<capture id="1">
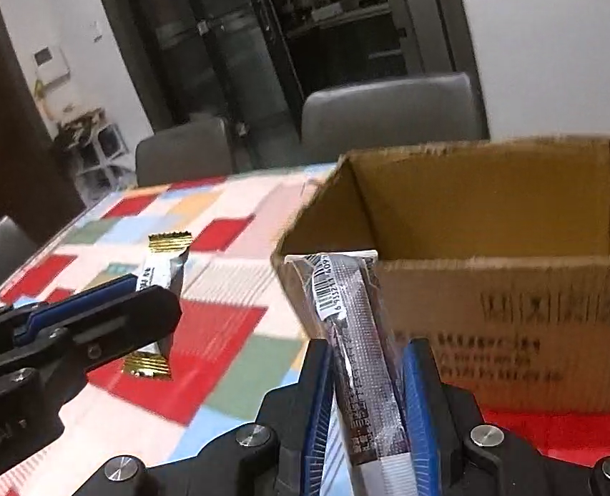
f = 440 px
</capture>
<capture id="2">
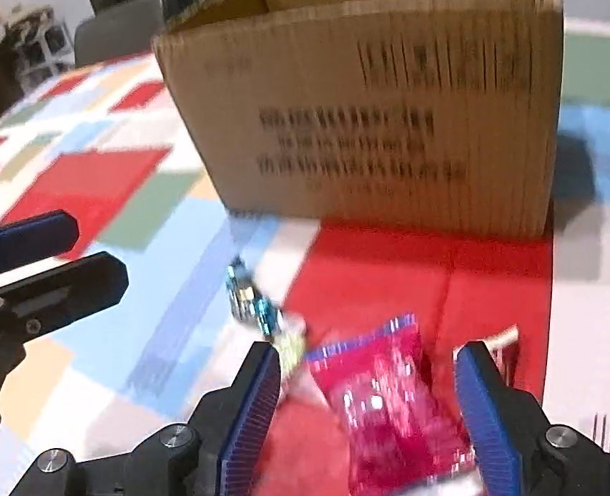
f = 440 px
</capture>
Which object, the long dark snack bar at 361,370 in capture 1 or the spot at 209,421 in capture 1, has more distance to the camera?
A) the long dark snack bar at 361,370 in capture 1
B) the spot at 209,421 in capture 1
B

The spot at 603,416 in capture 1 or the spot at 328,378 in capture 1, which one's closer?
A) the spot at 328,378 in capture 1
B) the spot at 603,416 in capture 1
A

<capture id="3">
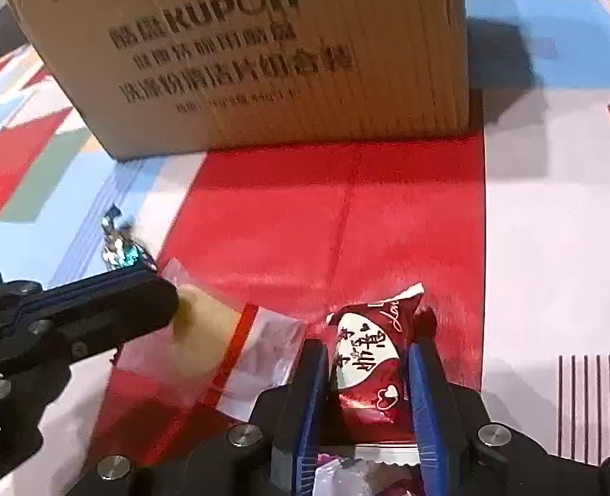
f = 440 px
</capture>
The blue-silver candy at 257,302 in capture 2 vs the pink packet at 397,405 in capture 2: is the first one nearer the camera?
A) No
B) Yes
A

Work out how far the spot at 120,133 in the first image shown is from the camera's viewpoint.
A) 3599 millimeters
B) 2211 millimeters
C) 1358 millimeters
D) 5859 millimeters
B

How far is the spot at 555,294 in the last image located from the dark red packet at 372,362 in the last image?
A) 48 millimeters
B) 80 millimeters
B

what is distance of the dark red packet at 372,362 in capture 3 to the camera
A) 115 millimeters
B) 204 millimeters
A

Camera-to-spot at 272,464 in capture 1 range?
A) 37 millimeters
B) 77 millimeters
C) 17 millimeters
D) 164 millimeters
B

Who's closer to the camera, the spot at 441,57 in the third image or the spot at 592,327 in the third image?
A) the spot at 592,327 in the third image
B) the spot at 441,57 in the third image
A

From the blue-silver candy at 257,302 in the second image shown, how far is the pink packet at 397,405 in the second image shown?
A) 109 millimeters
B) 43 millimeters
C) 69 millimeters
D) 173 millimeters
A

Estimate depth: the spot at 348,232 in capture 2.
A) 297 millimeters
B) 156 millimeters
A

